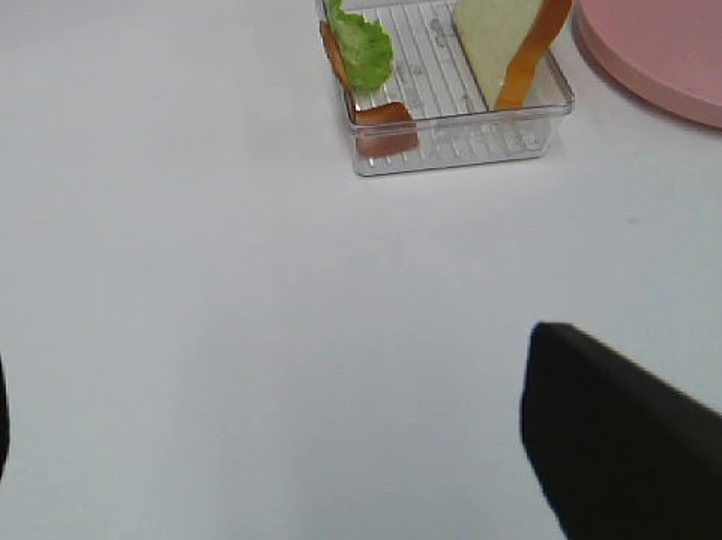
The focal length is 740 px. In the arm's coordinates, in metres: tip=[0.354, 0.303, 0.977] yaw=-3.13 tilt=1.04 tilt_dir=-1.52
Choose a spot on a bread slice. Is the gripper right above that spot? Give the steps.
Bread slice: pixel (511, 12)
Spot straight below the gripper: below the image
Error right in the image ≈ 0.151 m
Error up in the image ≈ 0.323 m
Image right, in the arm's axes = (cos(yaw), sin(yaw)) = (cos(-3.13), sin(-3.13)) = (-1.000, -0.012)
Image up, in the arm's axes = (-sin(yaw), cos(yaw)) = (0.012, -1.000)
Move = error right × image right + error up × image up = 0.151 × (-1.000, -0.012) + 0.323 × (0.012, -1.000) = (-0.147, -0.325) m
Goal = tip + move = (0.354, 0.303) + (-0.147, -0.325) = (0.207, -0.022) m
Distance to move = √((-0.147)² + (-0.325)²) = 0.357 m
Lined up (within 0.02 m)? 0.357 ≥ 0.02, so no
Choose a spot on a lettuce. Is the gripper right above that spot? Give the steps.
Lettuce: pixel (364, 42)
Spot straight below the gripper: below the image
Error right in the image ≈ 0.062 m
Error up in the image ≈ 0.331 m
Image right, in the arm's axes = (cos(yaw), sin(yaw)) = (cos(-3.13), sin(-3.13)) = (-1.000, -0.012)
Image up, in the arm's axes = (-sin(yaw), cos(yaw)) = (0.012, -1.000)
Move = error right × image right + error up × image up = 0.062 × (-1.000, -0.012) + 0.331 × (0.012, -1.000) = (-0.058, -0.332) m
Goal = tip + move = (0.354, 0.303) + (-0.058, -0.332) = (0.296, -0.029) m
Distance to move = √((-0.058)² + (-0.332)²) = 0.337 m
Lined up (within 0.02 m)? 0.337 ≥ 0.02, so no
